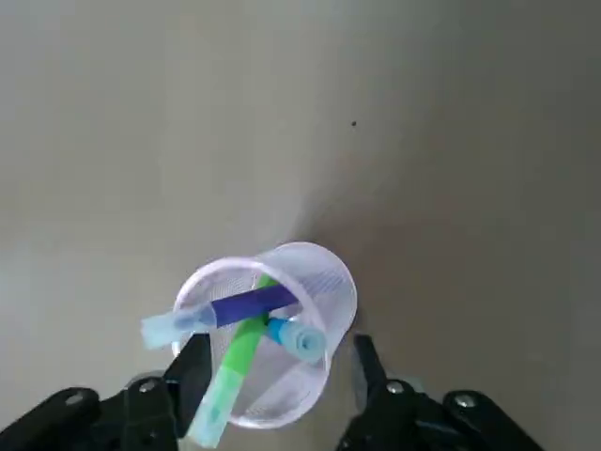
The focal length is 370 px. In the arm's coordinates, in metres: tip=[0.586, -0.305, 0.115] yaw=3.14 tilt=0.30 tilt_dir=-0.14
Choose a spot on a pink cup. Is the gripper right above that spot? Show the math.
Pink cup: at (284, 382)
Going straight down, the gripper lands at: (295, 335)
Gap right in the picture: about -0.017 m
Gap up in the picture: about -0.041 m
Picture right, in the arm's axes = (cos(yaw), sin(yaw)) = (cos(3.14), sin(3.14)) = (-1.000, 0.002)
Picture up, in the arm's axes = (-sin(yaw), cos(yaw)) = (-0.002, -1.000)
Move = gap right * picture right + gap up * picture up = -0.017 * (-1.000, 0.002) + (-0.041) * (-0.002, -1.000) = (0.017, 0.041) m
Target = tip + move = (0.586, -0.305) + (0.017, 0.041) = (0.603, -0.264) m
Length of the move = sqrt(0.017^2 + 0.041^2) = 0.044 m
Lined up (within 0.02 m)? 0.044 >= 0.02, so no
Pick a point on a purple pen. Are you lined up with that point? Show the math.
Purple pen: at (246, 304)
Going straight down, the gripper lands at: (295, 335)
Gap right in the picture: about -0.039 m
Gap up in the picture: about 0.004 m
Picture right, in the arm's axes = (cos(yaw), sin(yaw)) = (cos(3.14), sin(3.14)) = (-1.000, 0.002)
Picture up, in the arm's axes = (-sin(yaw), cos(yaw)) = (-0.002, -1.000)
Move = gap right * picture right + gap up * picture up = -0.039 * (-1.000, 0.002) + 0.004 * (-0.002, -1.000) = (0.039, -0.004) m
Target = tip + move = (0.586, -0.305) + (0.039, -0.004) = (0.625, -0.309) m
Length of the move = sqrt(0.039^2 + (-0.004)^2) = 0.039 m
Lined up (within 0.02 m)? 0.039 >= 0.02, so no
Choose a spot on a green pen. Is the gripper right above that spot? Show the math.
Green pen: at (235, 362)
Going straight down, the gripper lands at: (295, 335)
Gap right in the picture: about -0.039 m
Gap up in the picture: about -0.025 m
Picture right, in the arm's axes = (cos(yaw), sin(yaw)) = (cos(3.14), sin(3.14)) = (-1.000, 0.002)
Picture up, in the arm's axes = (-sin(yaw), cos(yaw)) = (-0.002, -1.000)
Move = gap right * picture right + gap up * picture up = -0.039 * (-1.000, 0.002) + (-0.025) * (-0.002, -1.000) = (0.039, 0.025) m
Target = tip + move = (0.586, -0.305) + (0.039, 0.025) = (0.625, -0.280) m
Length of the move = sqrt(0.039^2 + 0.025^2) = 0.046 m
Lined up (within 0.02 m)? 0.046 >= 0.02, so no
